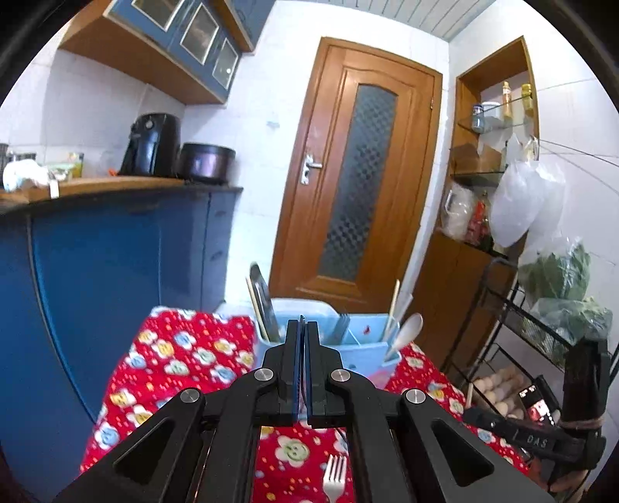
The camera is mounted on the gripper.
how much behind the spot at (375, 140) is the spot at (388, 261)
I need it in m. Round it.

0.2

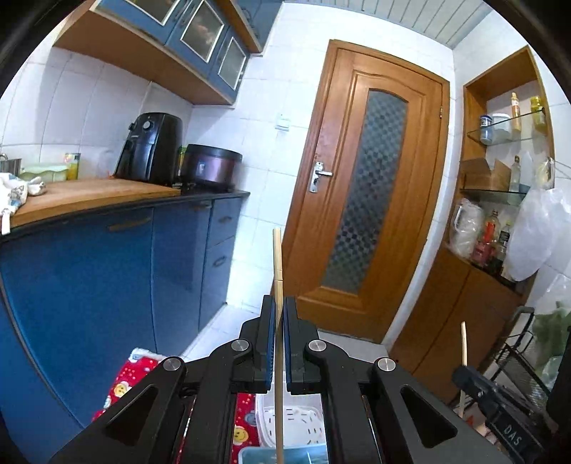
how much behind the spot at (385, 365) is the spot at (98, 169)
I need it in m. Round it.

0.6

